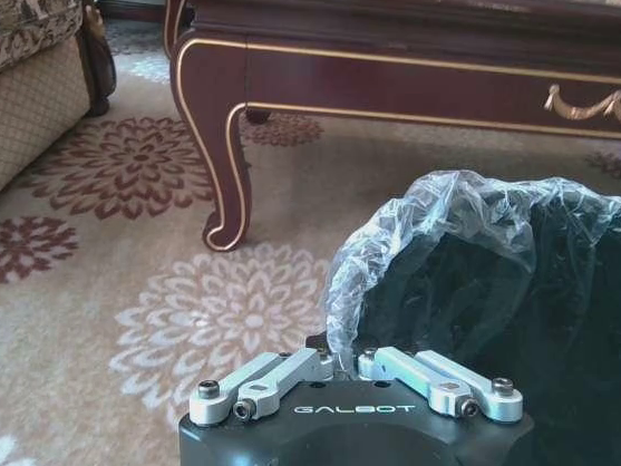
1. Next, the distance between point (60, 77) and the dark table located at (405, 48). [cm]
Just about 92.8cm.
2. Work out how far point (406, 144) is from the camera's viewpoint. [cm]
Maybe 145.2cm.
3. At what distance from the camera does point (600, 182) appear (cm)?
Depth: 134.2cm.
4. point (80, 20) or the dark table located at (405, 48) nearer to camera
Should be the dark table located at (405, 48).
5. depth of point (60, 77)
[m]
It's 1.151m away.
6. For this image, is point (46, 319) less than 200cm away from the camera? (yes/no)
Yes.
